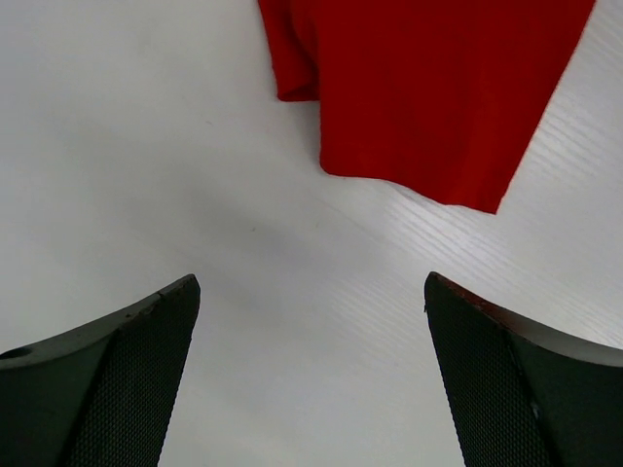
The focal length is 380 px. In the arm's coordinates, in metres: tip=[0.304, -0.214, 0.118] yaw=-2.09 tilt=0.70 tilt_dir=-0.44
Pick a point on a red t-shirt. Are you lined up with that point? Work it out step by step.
Red t-shirt: pixel (433, 89)
Going straight down, the gripper lands at: (322, 234)
Error right in the image ≈ 0.064 m
Error up in the image ≈ 0.087 m
Image right, in the arm's axes = (cos(yaw), sin(yaw)) = (cos(-2.09), sin(-2.09)) = (-0.496, -0.868)
Image up, in the arm's axes = (-sin(yaw), cos(yaw)) = (0.868, -0.496)
Move = error right × image right + error up × image up = 0.064 × (-0.496, -0.868) + 0.087 × (0.868, -0.496) = (0.044, -0.099) m
New position = tip + move = (0.304, -0.214) + (0.044, -0.099) = (0.348, -0.313) m
Distance to move = √(0.044² + (-0.099)²) = 0.108 m
Lined up (within 0.02 m)? 0.108 ≥ 0.02, so no
